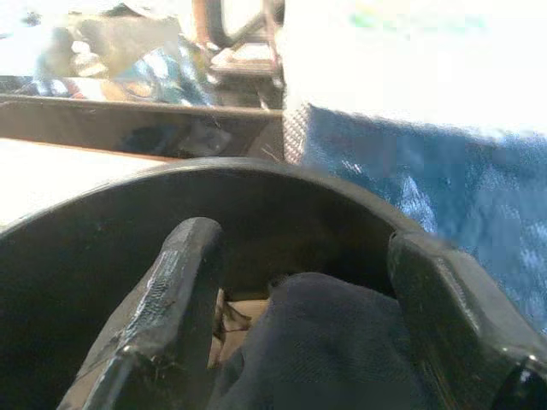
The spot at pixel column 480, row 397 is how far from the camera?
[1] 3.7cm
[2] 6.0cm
2

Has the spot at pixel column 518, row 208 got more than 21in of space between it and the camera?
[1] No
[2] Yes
1

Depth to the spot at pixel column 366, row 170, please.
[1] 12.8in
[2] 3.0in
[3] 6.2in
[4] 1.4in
1

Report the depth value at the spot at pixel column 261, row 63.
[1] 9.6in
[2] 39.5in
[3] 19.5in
3

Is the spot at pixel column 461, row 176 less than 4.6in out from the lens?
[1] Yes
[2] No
2

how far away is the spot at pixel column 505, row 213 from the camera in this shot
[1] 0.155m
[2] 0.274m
2

